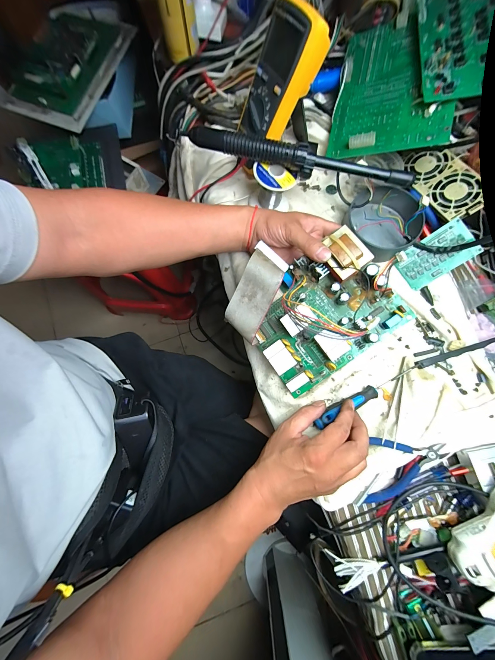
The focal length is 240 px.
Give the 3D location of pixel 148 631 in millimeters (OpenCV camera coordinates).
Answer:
(-97, 296, 240)

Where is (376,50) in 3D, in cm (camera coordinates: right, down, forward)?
(20.2, -43.7, 38.3)

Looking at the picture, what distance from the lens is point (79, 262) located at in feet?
0.877

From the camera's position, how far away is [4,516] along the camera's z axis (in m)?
0.193

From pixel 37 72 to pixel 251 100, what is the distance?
1.865 feet

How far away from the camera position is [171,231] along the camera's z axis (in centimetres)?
30.5

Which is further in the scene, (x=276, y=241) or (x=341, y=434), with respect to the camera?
(x=276, y=241)

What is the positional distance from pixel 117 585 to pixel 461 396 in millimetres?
484

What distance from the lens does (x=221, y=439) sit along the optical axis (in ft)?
1.354

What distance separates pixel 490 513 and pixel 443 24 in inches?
24.50

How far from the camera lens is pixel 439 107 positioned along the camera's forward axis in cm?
32.6

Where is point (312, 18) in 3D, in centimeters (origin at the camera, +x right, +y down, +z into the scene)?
(7.0, -33.8, 26.6)

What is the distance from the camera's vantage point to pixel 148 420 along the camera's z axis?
1.135 feet

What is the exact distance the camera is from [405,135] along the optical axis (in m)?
0.343

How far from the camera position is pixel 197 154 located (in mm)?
422

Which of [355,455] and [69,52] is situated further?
[69,52]

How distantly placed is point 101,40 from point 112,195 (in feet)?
2.001

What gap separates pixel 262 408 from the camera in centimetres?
47.2

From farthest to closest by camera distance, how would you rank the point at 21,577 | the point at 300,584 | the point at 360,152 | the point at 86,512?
1. the point at 300,584
2. the point at 360,152
3. the point at 86,512
4. the point at 21,577

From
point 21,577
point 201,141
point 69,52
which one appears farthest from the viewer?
point 69,52

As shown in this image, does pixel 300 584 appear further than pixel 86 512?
Yes

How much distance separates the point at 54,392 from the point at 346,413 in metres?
0.324

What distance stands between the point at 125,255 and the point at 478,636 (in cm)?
55.3
